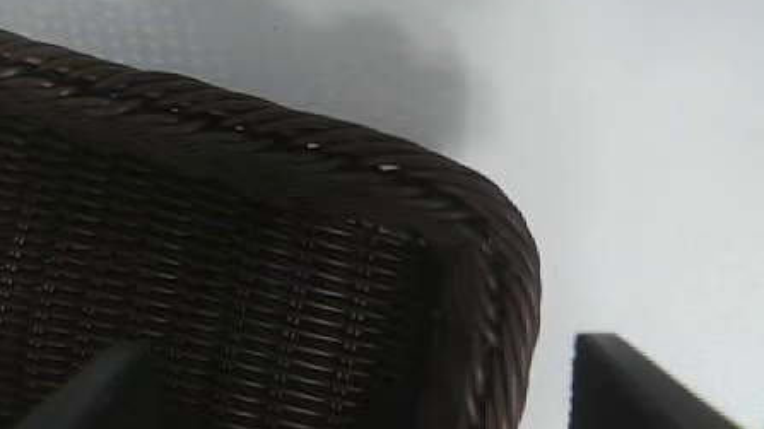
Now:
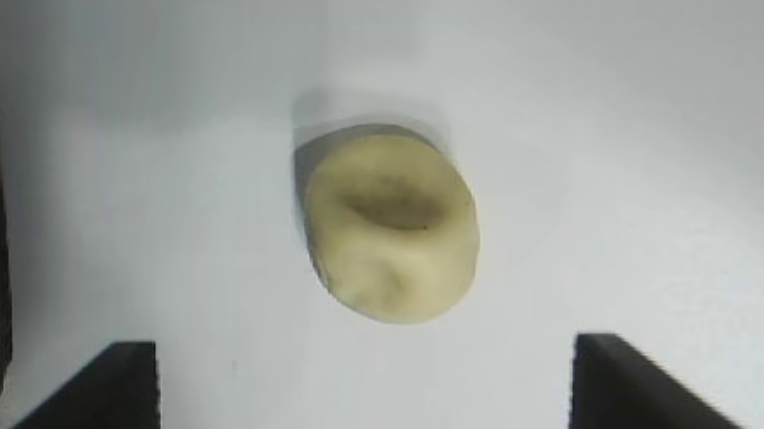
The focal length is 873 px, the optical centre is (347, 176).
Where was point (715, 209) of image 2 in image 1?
out of view
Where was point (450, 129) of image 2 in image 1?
out of view
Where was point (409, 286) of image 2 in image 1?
out of view
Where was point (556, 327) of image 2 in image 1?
out of view
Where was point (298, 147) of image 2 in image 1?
out of view
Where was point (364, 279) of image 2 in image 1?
out of view
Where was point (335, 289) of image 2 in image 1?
out of view
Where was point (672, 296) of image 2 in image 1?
out of view
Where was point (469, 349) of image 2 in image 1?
out of view
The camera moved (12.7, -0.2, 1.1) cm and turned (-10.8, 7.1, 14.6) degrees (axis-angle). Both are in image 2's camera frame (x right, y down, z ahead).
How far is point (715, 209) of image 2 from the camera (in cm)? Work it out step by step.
Same point in image 1: out of view, so can't triangulate
Estimated depth ≈ 27.9 cm
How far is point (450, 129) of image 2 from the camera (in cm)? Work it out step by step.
Same point in image 1: out of view, so can't triangulate
Estimated depth ≈ 28.4 cm
